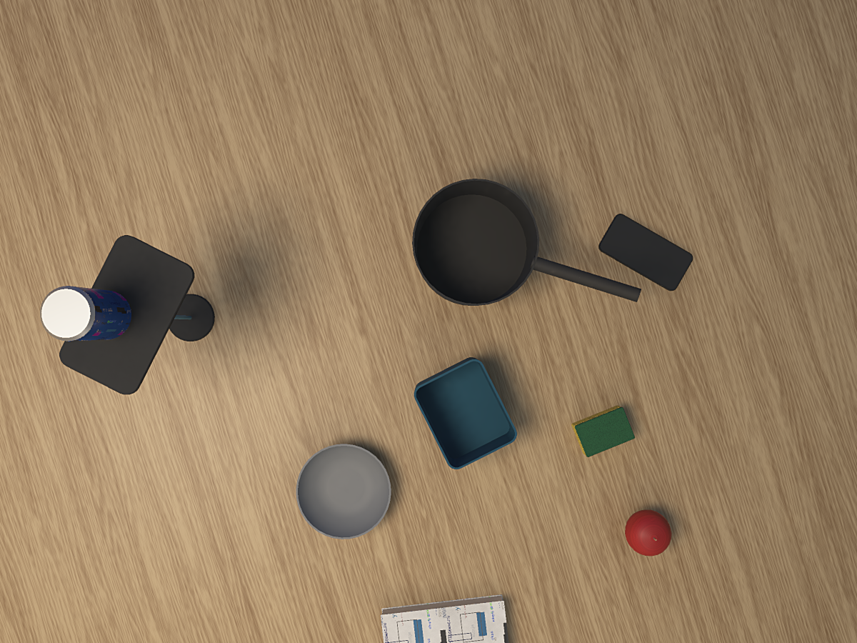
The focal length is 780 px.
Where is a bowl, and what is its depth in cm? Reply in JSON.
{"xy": [343, 491], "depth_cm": 132.6}
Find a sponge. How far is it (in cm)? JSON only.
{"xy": [603, 431], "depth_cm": 129.5}
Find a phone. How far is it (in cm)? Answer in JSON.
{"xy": [645, 252], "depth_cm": 132.5}
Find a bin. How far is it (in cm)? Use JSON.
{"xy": [464, 413], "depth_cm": 132.8}
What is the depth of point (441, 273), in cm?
132.9
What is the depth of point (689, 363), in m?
1.332
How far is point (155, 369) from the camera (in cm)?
133.2
